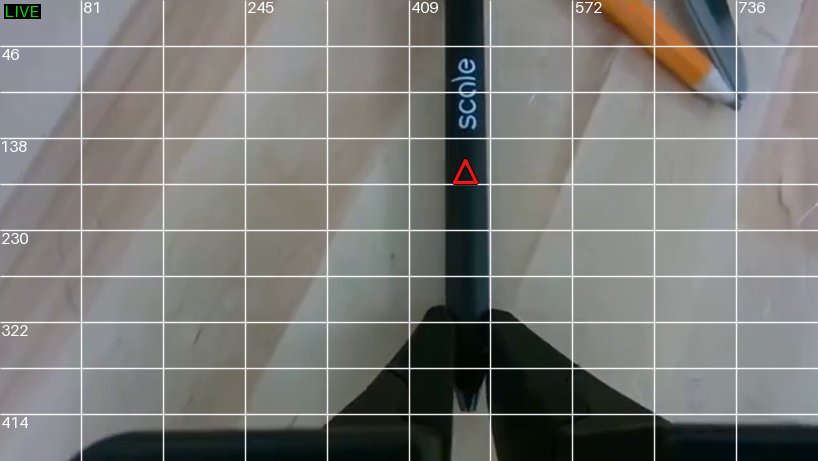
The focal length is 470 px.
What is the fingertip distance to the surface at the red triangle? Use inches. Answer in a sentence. Measured from the fingertips, the surface at the red triangle is 1.5 in away.
